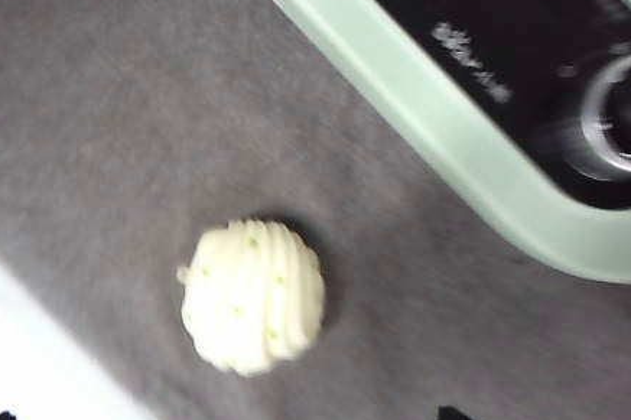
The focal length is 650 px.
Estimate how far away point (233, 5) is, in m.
0.254
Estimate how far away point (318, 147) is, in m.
0.256
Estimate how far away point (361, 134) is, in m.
0.254
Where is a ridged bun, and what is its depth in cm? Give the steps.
Location: (251, 295)
Edges: (243, 221), (262, 373)
Size in the image = √((262 − 243)² + (373 − 221)²) = 153 px
Physical size ≈ 5.8 cm
Depth = focal length × physical size / size in the image = 650 × 5.8 / 153 = 24.6 cm
